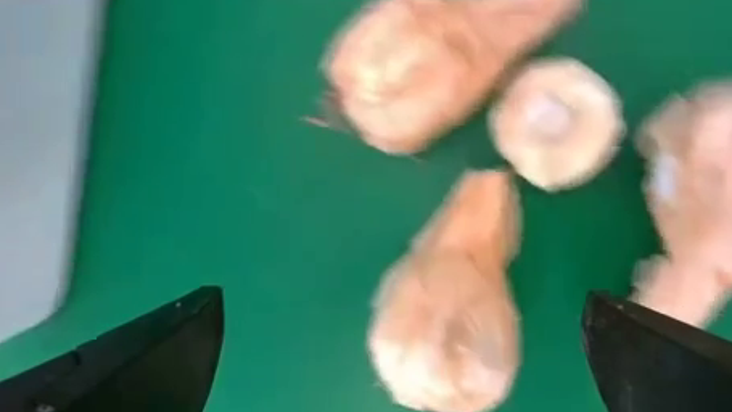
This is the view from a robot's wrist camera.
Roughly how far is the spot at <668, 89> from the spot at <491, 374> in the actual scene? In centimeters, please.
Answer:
9.1 cm
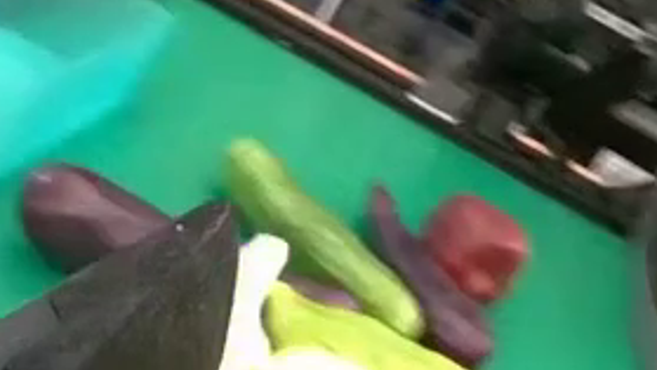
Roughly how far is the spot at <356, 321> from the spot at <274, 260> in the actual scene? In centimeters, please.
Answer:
4.7 cm
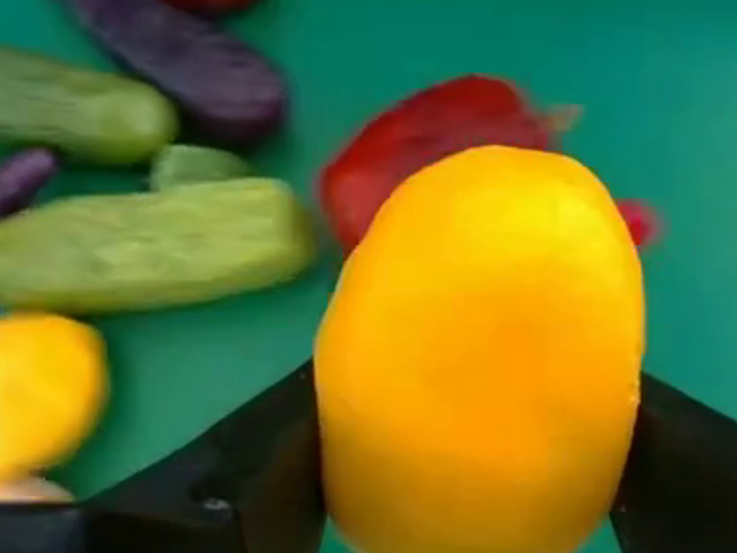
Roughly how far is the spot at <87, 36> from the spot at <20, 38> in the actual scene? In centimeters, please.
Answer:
4.2 cm
